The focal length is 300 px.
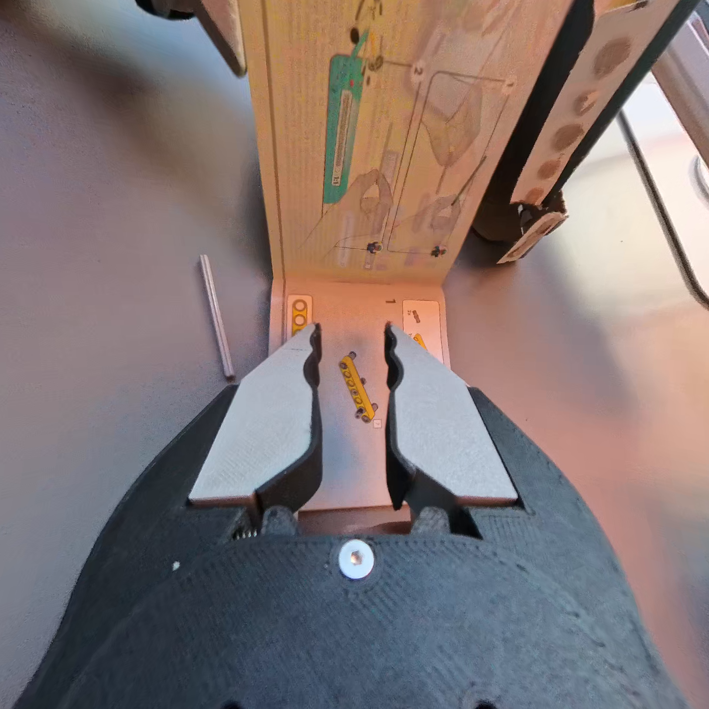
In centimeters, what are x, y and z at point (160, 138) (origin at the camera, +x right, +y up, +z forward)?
(-12.1, 13.5, 18.6)

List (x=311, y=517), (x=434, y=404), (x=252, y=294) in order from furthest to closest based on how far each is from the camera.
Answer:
1. (x=252, y=294)
2. (x=311, y=517)
3. (x=434, y=404)

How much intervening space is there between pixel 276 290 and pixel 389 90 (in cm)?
10.2

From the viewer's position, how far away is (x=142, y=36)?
0.205m

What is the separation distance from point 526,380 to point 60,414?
0.798 feet

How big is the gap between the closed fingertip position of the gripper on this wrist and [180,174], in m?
0.146

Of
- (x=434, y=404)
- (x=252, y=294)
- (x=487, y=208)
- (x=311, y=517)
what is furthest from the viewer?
(x=487, y=208)

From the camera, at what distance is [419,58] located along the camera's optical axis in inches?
3.70

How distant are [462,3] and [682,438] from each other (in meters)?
0.249

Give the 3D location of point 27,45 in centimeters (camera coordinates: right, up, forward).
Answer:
(-20.8, 19.7, 19.0)

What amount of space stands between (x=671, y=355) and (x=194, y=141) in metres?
0.341

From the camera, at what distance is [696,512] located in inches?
6.73

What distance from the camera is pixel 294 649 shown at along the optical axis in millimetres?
40

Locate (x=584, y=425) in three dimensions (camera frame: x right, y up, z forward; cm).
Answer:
(13.5, -4.2, 17.6)

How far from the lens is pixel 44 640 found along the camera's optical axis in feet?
0.381

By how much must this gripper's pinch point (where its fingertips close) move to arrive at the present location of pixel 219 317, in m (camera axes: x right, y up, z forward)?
(-0.072, 0.006, 0.007)

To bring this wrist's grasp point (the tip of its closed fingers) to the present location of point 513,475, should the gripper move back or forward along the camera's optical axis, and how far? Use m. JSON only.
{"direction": "back", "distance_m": 0.085}

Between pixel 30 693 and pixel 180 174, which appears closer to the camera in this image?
pixel 30 693

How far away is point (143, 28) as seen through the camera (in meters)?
0.207

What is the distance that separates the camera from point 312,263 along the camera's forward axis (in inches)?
6.30

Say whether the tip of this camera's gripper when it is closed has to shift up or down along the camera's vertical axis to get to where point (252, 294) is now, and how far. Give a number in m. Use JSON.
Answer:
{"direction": "up", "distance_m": 0.020}

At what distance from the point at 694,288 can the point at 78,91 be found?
438 millimetres

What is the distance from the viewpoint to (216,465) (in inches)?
2.73

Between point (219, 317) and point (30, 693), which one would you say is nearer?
point (30, 693)

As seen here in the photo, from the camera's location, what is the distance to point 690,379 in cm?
19.5

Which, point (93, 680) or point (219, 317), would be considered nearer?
point (93, 680)

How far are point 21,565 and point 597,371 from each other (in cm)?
30.5
